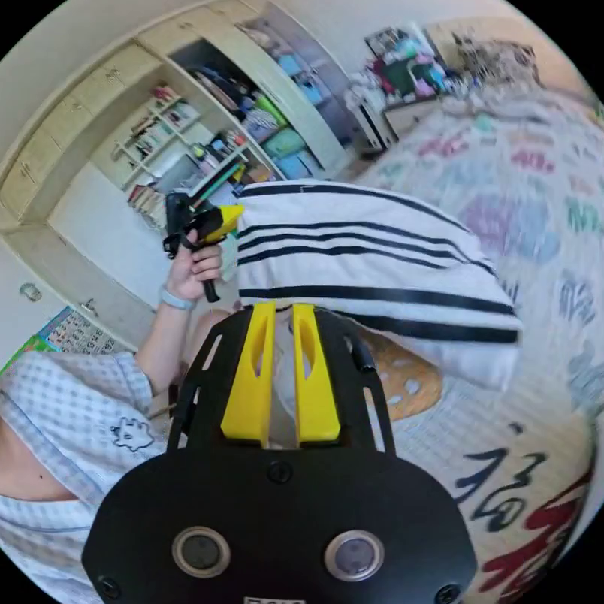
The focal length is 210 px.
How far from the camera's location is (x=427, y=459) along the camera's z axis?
16.3 centimetres

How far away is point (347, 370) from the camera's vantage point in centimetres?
7.9

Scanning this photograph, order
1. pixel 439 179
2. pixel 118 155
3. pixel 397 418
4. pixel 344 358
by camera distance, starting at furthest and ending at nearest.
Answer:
pixel 118 155 → pixel 439 179 → pixel 397 418 → pixel 344 358

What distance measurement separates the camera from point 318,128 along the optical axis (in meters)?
1.937

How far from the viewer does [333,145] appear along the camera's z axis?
211.3 centimetres

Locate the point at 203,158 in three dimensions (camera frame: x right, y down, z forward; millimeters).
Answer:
(-987, -1518, 1779)

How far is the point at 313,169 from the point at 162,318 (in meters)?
2.492

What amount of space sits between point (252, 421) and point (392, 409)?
22.0cm

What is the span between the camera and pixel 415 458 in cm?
16.9

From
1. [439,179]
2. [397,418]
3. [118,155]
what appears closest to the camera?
[397,418]

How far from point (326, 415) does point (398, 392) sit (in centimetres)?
21.0

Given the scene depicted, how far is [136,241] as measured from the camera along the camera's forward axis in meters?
2.008

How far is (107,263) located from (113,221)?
0.534 metres

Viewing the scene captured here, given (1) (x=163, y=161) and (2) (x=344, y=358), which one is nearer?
(2) (x=344, y=358)

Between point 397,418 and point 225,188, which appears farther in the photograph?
point 225,188

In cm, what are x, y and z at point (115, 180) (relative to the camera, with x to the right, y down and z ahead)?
(-208.9, -143.6, 158.3)

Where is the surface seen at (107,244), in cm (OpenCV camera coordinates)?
(-232.0, -73.0, 182.2)

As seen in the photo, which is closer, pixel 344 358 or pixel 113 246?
pixel 344 358

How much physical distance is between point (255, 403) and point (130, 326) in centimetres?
240.0

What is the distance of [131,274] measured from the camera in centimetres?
211.3

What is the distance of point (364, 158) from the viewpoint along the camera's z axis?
180.1 centimetres

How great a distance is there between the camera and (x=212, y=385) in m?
0.069

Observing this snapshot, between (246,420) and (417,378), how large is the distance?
23.5 centimetres
